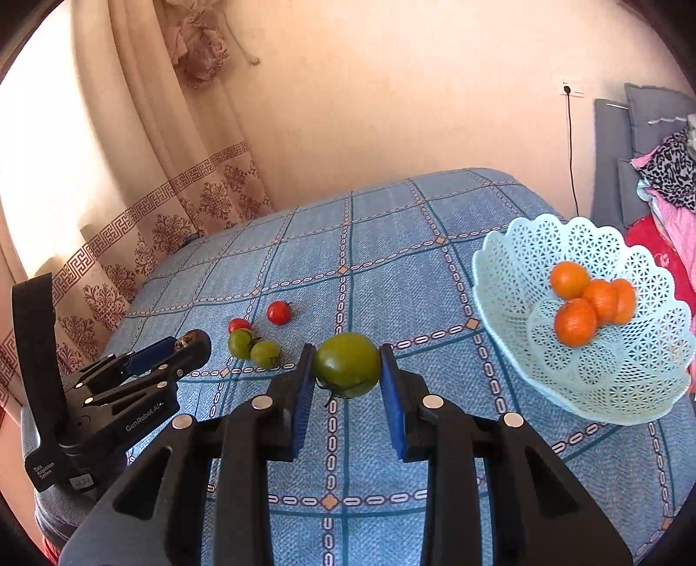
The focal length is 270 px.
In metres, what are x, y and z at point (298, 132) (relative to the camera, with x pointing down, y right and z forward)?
(-0.645, -0.197, 0.984)

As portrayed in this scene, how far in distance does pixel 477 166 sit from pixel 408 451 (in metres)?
1.226

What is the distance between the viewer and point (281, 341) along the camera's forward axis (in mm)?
272

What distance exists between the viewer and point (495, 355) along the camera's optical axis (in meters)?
0.182

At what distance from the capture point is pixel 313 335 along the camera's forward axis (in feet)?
0.872

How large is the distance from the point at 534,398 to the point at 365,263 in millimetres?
243

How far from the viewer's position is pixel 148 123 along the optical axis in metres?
0.505

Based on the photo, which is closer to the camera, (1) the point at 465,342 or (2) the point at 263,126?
(1) the point at 465,342

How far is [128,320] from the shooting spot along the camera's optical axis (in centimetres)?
39.1

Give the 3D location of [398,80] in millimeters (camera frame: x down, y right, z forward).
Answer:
(-805, 209, 812)

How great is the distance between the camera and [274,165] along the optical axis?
1084 millimetres

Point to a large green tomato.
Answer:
[347, 364]

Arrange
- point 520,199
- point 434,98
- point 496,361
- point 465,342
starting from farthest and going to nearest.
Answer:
1. point 434,98
2. point 520,199
3. point 465,342
4. point 496,361

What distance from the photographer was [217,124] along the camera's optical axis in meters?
0.885

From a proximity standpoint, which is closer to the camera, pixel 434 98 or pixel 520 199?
pixel 520 199

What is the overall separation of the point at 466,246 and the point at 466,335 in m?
0.127

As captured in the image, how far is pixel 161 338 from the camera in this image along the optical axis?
33.7cm

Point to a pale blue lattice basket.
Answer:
(609, 383)

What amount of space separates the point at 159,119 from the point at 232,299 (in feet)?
2.243
